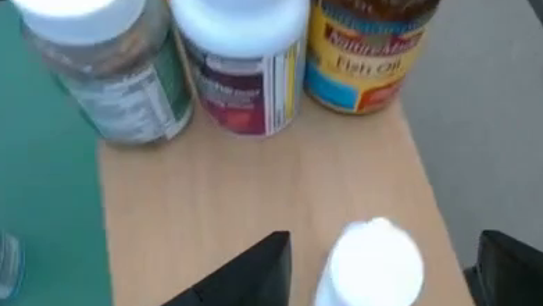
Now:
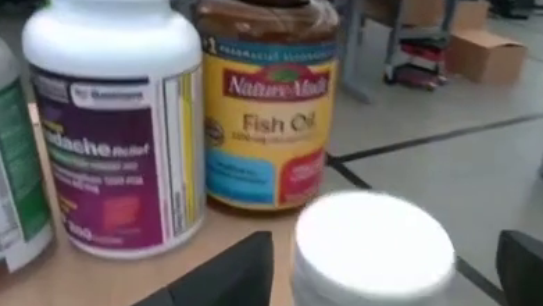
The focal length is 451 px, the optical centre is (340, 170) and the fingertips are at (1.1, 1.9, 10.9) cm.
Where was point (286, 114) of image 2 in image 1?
[374, 63]
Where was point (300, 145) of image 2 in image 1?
[382, 79]
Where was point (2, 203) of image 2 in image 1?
[162, 110]
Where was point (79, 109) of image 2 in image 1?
[211, 69]
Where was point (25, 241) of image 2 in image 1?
[177, 121]
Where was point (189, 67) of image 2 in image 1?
[295, 38]
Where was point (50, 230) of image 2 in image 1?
[191, 106]
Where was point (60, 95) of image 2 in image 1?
[199, 56]
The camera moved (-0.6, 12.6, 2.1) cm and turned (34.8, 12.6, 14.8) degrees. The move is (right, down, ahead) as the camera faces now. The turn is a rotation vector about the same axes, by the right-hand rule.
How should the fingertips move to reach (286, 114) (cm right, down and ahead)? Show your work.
Same point in image 1: (374, 63)
Lens distortion: small
Without the rotation = (374, 63) rotated by (-34.8, -12.6, -14.8) degrees = (279, 354)
Parallax in y = 354 - 114 = 240 px
Pixels from centre = 354 - 170 = 184 px
Depth = (focal length * move down - pixels from centre * move ahead) / parallax = (451 * 12.6 - 184 * 2.1) / 240 = (5682.6 - 386.4) / 240 = 5296.2 / 240 = 22.1 cm
Right of the camera = (x - centre x) * depth / focal length = (286 - 340) * 22.1 / 451 = -2.6 cm
Down from the camera = (y - centre y) * depth / focal length = (114 - 170) * 22.1 / 451 = -2.7 cm
Offset = (right, down, depth) - fingertips = (-2.6, -2.7, 22.1) - (1.1, 1.9, 10.9) = (-3.7, -4.6, 11.2) cm
Would the fingertips close on that exact spot? no
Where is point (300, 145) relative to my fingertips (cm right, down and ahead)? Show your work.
Same point in image 1: (382, 79)
Lens distortion: small
Without the rotation = (382, 79) rotated by (-34.8, -12.6, -14.8) degrees = (292, 369)
Parallax in y = 369 - 145 = 224 px
Pixels from centre = 369 - 170 = 199 px
Depth = (focal length * move down - pixels from centre * move ahead) / parallax = (451 * 12.6 - 199 * 2.1) / 224 = (5682.6 - 417.9) / 224 = 5264.7 / 224 = 23.5 cm
Right of the camera = (x - centre x) * depth / focal length = (300 - 340) * 23.5 / 451 = -2.1 cm
Down from the camera = (y - centre y) * depth / focal length = (145 - 170) * 23.5 / 451 = -1.3 cm
Offset = (right, down, depth) - fingertips = (-2.1, -1.3, 23.5) - (1.1, 1.9, 10.9) = (-3.2, -3.2, 12.6) cm
Would the fingertips close on that exact spot? no
